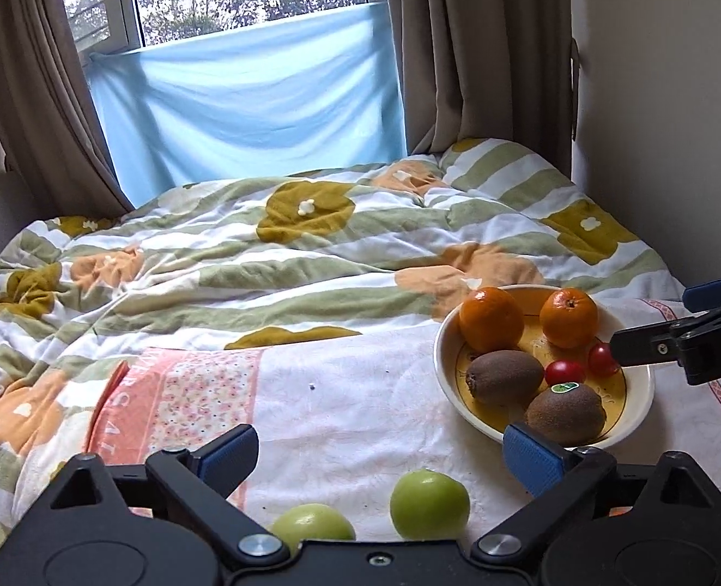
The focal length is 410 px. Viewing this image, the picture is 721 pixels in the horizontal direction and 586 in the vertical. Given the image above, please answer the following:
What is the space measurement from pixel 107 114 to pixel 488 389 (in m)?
1.686

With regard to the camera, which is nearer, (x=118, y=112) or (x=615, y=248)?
(x=615, y=248)

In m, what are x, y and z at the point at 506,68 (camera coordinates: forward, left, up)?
(1.112, -0.454, 0.740)

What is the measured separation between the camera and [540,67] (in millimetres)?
1156

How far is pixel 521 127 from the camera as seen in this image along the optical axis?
1.288 m

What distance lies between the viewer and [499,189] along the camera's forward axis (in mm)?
1060

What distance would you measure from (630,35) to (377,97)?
0.925 m

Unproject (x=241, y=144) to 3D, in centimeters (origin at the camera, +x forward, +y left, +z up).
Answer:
(144.9, 45.7, 57.9)

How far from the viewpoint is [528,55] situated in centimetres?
113.0

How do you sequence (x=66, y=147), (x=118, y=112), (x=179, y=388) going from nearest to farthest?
1. (x=179, y=388)
2. (x=66, y=147)
3. (x=118, y=112)

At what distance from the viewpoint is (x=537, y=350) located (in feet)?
1.183

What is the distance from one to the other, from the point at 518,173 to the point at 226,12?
1173 mm

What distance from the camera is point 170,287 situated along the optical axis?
85.1cm

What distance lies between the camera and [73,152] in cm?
116.9

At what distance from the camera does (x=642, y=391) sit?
276mm

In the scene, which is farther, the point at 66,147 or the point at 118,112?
the point at 118,112

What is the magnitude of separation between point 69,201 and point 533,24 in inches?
70.94

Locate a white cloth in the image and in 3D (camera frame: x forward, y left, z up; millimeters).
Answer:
[365, 410], at (340, -4, -101)
